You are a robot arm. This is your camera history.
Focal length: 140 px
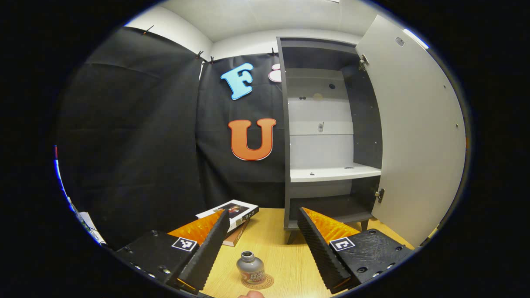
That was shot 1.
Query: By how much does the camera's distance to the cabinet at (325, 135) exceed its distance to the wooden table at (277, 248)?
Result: about 0.231m
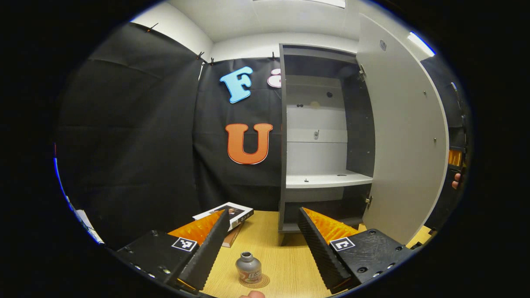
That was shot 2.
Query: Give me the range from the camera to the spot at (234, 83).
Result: about 0.914m
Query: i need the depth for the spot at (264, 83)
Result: about 0.919m
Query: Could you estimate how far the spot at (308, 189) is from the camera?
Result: about 0.654m
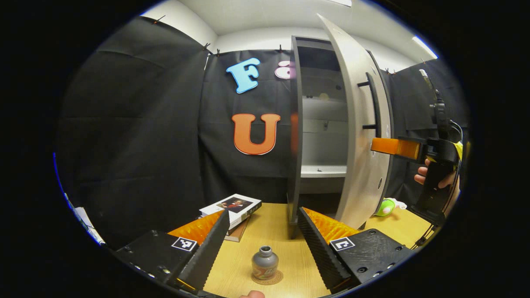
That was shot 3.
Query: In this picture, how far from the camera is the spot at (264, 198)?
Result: about 0.861m
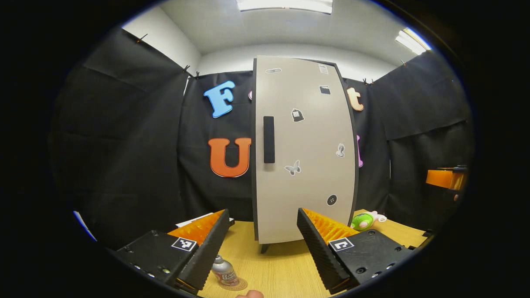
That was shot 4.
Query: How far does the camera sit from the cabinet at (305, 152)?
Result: about 0.406m
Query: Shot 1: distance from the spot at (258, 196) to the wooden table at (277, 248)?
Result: about 0.453m
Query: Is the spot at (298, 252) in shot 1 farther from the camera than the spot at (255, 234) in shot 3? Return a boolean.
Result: false
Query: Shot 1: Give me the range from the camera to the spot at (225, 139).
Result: about 0.863m
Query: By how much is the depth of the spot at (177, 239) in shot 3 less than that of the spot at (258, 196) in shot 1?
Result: 0.774m
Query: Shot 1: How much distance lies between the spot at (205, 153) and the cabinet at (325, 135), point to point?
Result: about 0.733m
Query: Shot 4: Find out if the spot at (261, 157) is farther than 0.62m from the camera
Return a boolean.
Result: false
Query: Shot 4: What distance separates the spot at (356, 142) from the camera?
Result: about 0.426m
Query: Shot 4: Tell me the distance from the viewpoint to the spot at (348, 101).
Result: about 0.450m
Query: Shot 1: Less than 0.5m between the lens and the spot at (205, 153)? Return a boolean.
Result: false
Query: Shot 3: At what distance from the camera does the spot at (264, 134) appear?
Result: about 0.844m
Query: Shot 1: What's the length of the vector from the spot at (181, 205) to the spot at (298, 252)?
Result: about 0.760m
